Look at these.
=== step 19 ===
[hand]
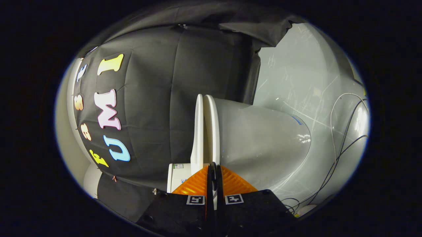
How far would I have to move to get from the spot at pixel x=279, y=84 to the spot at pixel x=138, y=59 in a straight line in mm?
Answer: Estimated: 920 mm.
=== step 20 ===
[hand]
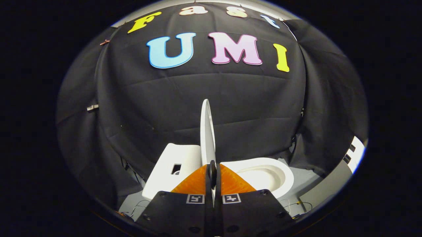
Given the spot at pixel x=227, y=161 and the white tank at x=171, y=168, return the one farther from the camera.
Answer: The spot at pixel x=227, y=161 is the farther one.
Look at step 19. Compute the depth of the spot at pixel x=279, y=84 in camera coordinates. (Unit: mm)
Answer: 497 mm from the camera.
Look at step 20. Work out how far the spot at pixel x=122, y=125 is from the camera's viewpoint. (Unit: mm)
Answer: It's about 627 mm away.
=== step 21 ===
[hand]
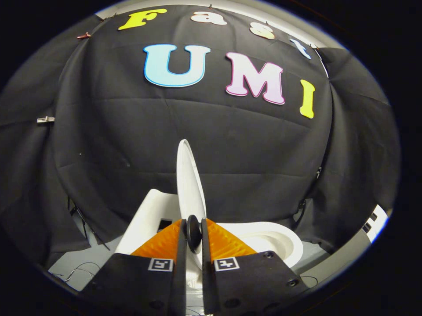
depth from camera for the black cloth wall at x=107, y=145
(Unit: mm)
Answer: The black cloth wall at x=107, y=145 sits about 585 mm away.
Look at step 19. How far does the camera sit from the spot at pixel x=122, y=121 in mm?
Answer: The camera is 626 mm from the spot at pixel x=122, y=121.
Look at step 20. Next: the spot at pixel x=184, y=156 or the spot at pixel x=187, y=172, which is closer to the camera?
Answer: The spot at pixel x=187, y=172 is closest.
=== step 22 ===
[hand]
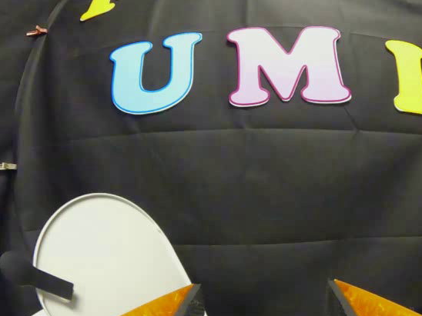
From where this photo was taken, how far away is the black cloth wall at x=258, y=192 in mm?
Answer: Roughly 713 mm from the viewpoint.
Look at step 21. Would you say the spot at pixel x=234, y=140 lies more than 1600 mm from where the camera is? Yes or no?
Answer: No.
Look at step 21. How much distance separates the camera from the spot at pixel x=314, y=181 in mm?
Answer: Looks like 998 mm.
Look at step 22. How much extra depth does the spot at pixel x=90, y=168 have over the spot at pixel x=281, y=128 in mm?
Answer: The spot at pixel x=90, y=168 is farther by 119 mm.
